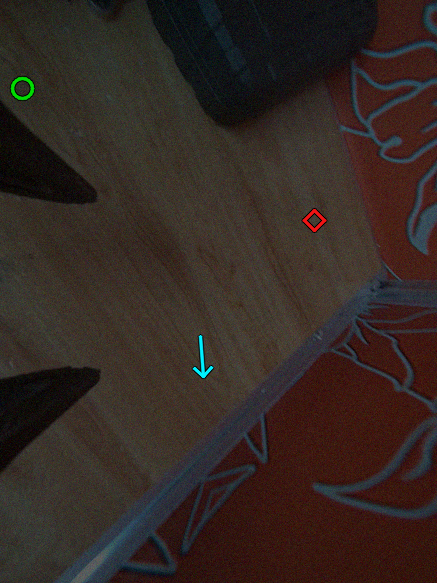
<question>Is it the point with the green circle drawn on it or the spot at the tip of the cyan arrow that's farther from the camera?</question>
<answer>The spot at the tip of the cyan arrow</answer>
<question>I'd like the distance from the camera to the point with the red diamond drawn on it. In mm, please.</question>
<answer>345 mm</answer>
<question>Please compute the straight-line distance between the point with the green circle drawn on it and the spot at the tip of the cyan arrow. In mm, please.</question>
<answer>287 mm</answer>
